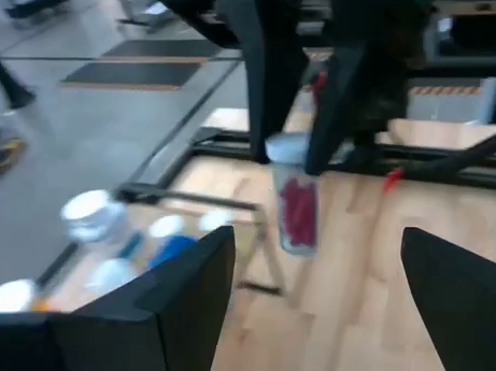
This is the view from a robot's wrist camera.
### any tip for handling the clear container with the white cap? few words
Grip gently, keep it upright.

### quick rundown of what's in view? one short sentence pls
Black gripper fingers, a small clear container with reddish contents, several blurry white and blue containers, a wire frame and a wooden tabletop.

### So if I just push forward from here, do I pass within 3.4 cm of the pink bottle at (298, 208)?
Yes.

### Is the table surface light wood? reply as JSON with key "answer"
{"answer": "yes"}

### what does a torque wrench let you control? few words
How tightly a fastener is turned.

